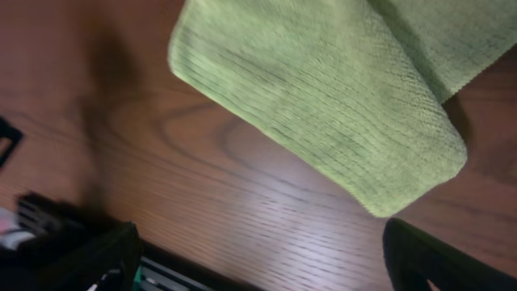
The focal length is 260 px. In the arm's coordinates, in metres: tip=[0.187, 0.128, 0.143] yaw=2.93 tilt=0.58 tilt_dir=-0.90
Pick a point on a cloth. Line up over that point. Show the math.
Cloth: at (336, 72)
Where the gripper would land: (335, 172)
Error right in the image ~ -0.001 m
Error up in the image ~ 0.088 m
Image right, in the arm's axes = (cos(yaw), sin(yaw)) = (cos(2.93), sin(2.93)) = (-0.978, 0.210)
Image up, in the arm's axes = (-sin(yaw), cos(yaw)) = (-0.210, -0.978)
Move = error right * image right + error up * image up = -0.001 * (-0.978, 0.210) + 0.088 * (-0.210, -0.978) = (-0.018, -0.086) m
Target = tip + move = (0.187, 0.128) + (-0.018, -0.086) = (0.169, 0.042) m
Distance to move = sqrt((-0.018)**2 + (-0.086)**2) = 0.088 m
Lined up before moving (within 0.02 m)? 0.088 >= 0.02, so no
